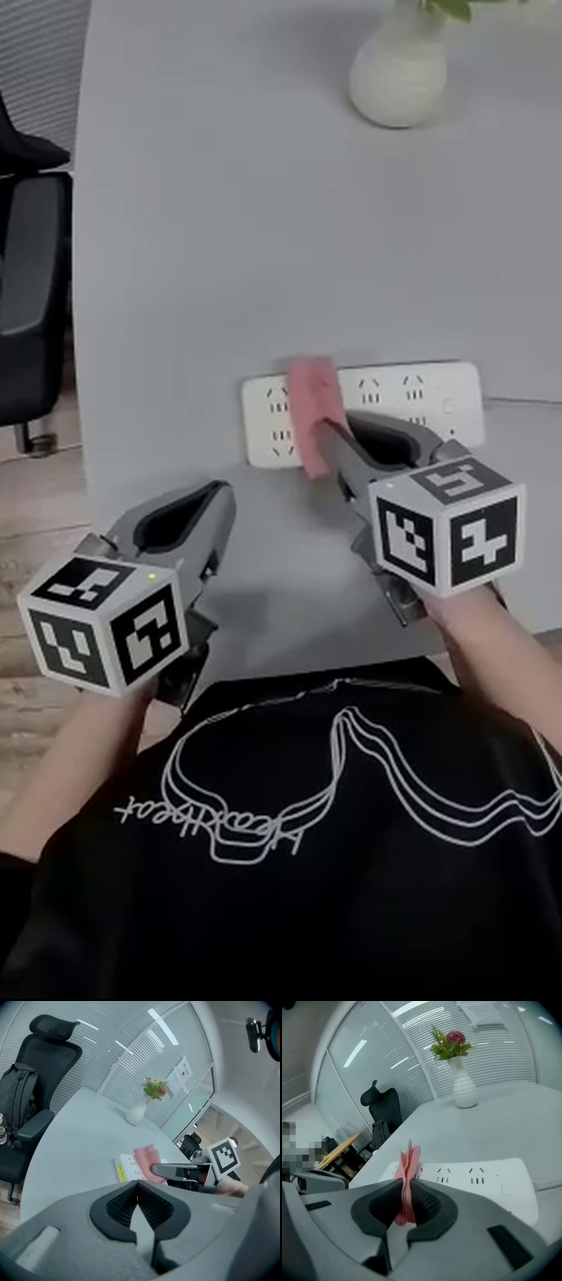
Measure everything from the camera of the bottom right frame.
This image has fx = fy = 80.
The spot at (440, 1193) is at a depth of 6.9 cm.
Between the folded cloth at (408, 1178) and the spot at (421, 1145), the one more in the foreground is the folded cloth at (408, 1178).
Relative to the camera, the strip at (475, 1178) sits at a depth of 9.0 cm.
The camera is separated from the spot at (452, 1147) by 18.6 cm.
